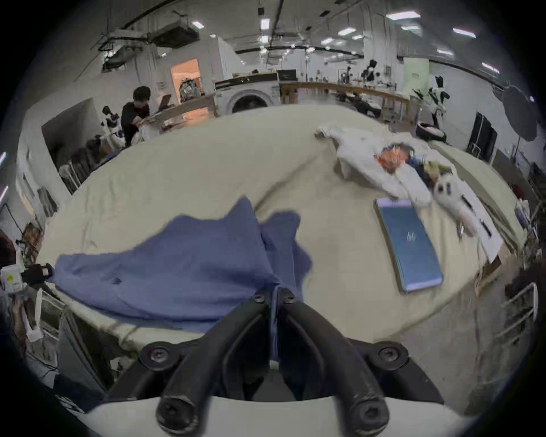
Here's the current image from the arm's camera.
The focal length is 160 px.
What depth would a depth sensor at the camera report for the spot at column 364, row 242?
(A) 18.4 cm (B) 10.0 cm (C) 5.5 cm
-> A
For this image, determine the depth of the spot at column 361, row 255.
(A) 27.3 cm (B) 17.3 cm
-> B
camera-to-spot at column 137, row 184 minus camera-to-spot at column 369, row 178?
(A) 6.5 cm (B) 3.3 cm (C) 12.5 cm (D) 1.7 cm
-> C
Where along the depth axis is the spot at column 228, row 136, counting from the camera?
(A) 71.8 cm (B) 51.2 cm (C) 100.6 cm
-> B
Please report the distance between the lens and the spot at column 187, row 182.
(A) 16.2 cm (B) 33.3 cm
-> B
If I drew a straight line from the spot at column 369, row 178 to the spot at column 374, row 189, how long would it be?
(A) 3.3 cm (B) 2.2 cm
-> B
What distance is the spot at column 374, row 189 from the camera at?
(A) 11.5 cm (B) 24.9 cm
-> B
